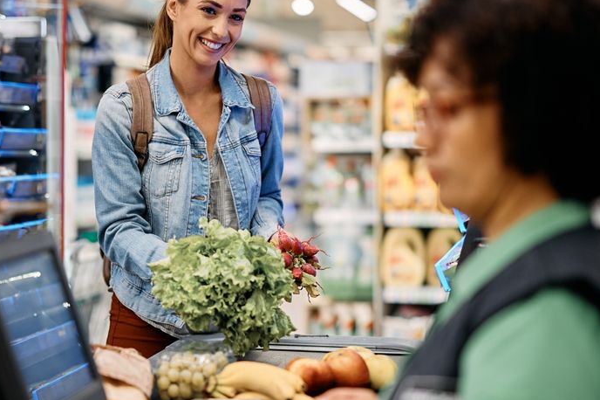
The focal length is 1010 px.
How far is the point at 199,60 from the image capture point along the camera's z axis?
274 cm

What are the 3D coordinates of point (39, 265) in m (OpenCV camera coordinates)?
(-0.39, 0.10, 1.49)

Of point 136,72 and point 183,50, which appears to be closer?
point 183,50

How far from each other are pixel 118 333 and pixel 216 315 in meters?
0.71

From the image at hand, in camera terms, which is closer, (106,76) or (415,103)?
(415,103)

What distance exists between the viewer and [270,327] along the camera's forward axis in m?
2.15

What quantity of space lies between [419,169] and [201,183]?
382cm

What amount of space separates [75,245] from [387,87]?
2204 mm

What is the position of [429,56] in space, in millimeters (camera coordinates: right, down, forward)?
(152, -169, 1194)

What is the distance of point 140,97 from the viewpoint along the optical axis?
271 cm

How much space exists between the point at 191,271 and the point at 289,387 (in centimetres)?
35

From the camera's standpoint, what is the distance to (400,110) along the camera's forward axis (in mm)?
6413

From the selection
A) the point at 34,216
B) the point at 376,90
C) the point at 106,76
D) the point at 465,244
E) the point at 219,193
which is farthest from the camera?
the point at 106,76

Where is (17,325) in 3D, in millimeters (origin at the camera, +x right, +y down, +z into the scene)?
(-385, 171, 1359)

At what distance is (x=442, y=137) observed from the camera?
113 cm

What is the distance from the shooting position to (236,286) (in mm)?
2083

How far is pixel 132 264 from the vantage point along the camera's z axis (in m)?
2.51

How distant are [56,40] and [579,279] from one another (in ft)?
15.0

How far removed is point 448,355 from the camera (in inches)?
42.9

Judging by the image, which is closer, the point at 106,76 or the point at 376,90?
the point at 376,90

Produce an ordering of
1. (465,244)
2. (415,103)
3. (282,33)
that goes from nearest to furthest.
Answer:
(415,103)
(465,244)
(282,33)

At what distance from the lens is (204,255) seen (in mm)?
2147

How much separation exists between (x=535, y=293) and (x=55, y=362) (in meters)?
0.75
